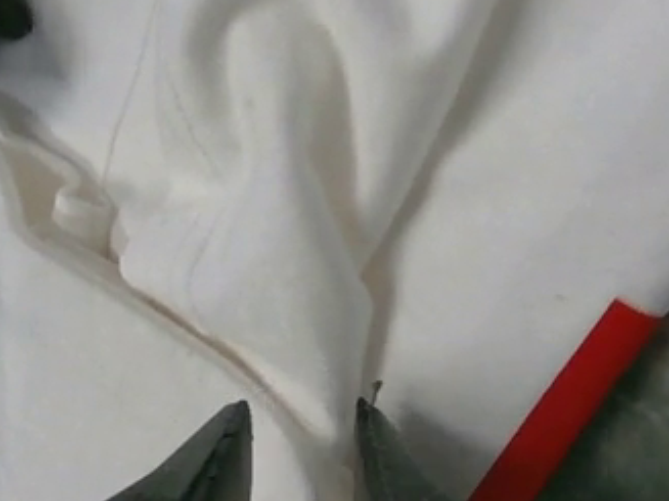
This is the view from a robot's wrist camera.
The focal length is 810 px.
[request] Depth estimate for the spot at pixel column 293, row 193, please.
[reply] 146mm
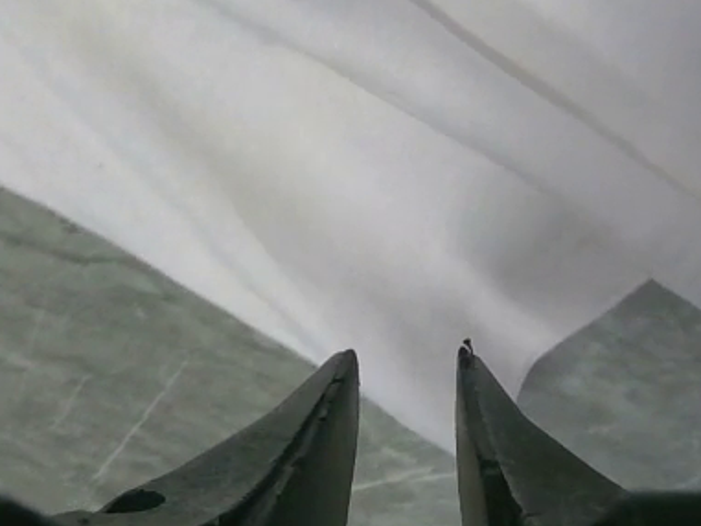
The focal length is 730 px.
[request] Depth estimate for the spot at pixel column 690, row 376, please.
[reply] 204mm
